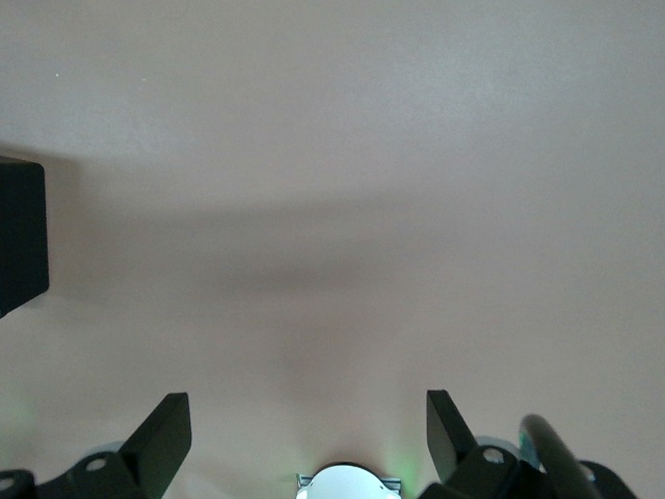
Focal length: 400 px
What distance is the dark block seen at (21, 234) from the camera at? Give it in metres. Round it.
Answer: 0.61 m
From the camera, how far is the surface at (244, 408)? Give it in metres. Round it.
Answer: 0.71 m
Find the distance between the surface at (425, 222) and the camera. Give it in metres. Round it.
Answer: 0.58 m
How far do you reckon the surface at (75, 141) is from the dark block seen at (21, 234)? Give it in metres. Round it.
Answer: 0.16 m
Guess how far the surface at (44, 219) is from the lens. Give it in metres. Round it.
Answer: 0.65 m
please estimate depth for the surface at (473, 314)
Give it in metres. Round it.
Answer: 0.60 m
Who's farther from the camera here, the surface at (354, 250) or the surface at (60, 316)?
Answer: the surface at (60, 316)
